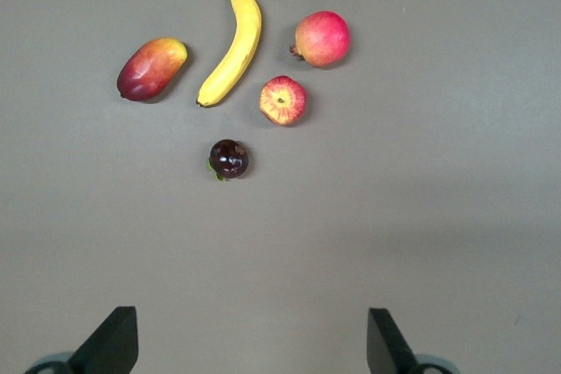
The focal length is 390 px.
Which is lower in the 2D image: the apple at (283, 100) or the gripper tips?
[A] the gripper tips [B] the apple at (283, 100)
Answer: [A]
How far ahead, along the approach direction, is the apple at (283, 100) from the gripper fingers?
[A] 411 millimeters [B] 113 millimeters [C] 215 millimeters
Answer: [A]
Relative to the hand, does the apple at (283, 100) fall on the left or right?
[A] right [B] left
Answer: [A]
